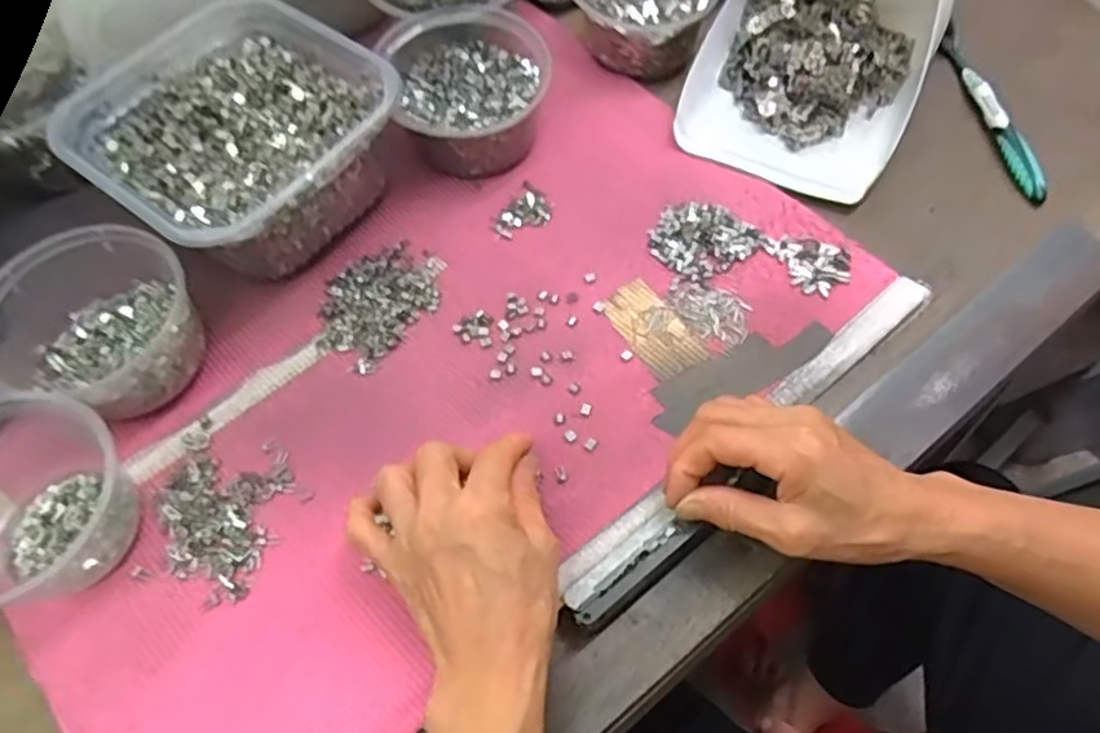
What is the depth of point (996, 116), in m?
0.52
